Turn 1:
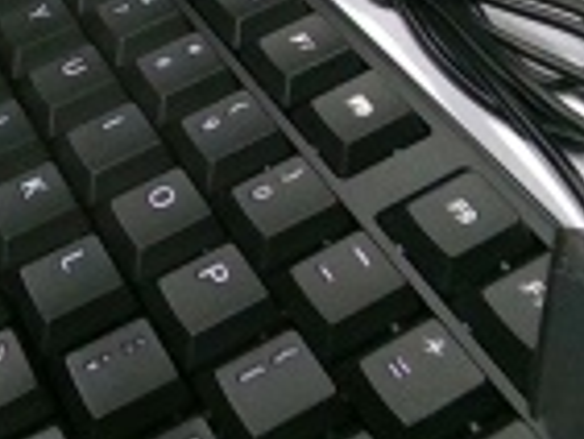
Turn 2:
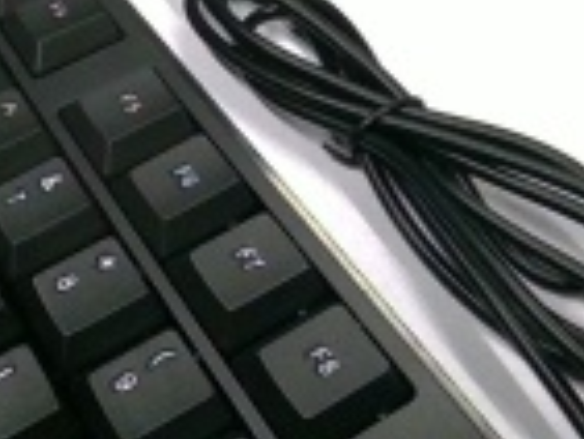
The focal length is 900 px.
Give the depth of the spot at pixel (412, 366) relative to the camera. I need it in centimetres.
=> About 12.8 centimeters.
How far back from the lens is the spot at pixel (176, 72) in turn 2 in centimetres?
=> Roughly 16.1 centimeters from the viewpoint.
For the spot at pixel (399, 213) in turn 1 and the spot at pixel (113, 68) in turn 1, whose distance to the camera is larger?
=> the spot at pixel (113, 68) in turn 1
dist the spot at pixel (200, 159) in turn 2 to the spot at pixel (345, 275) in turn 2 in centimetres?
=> Roughly 3.1 centimeters.
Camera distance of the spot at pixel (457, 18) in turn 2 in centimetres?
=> About 19.9 centimeters from the camera.
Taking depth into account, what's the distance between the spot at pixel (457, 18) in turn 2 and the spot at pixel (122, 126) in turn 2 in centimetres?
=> Straight line: 8.6 centimeters.
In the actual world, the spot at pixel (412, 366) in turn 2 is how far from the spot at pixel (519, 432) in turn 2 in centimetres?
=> Close to 2.6 centimeters.
